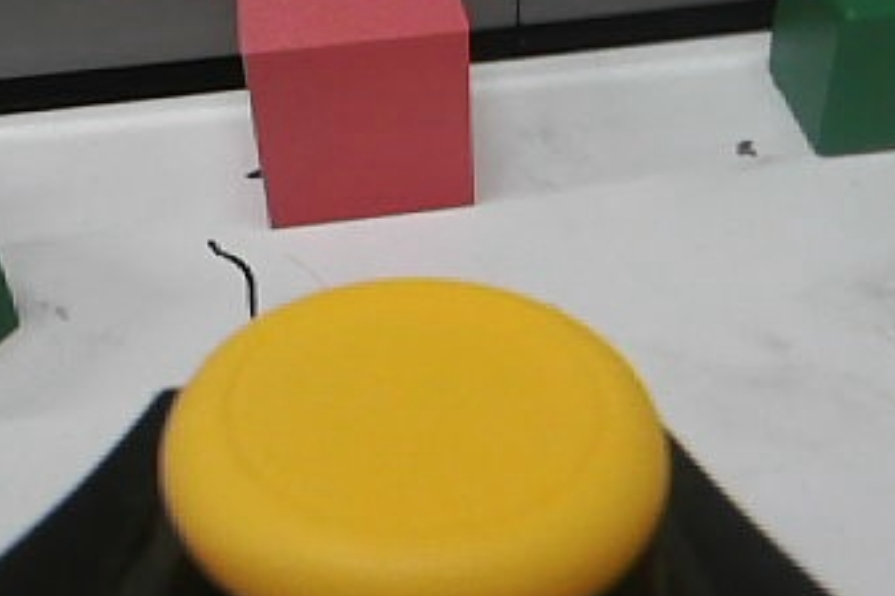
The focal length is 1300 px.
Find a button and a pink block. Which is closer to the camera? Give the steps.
Button: at (414, 466), depth ≈ 9.2 cm
Pink block: at (355, 35), depth ≈ 33.5 cm
Compare the depths: 9.2 < 33.5
Closer to the camera: button
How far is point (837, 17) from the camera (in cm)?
35.9
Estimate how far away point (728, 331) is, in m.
0.335
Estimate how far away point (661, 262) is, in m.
0.354
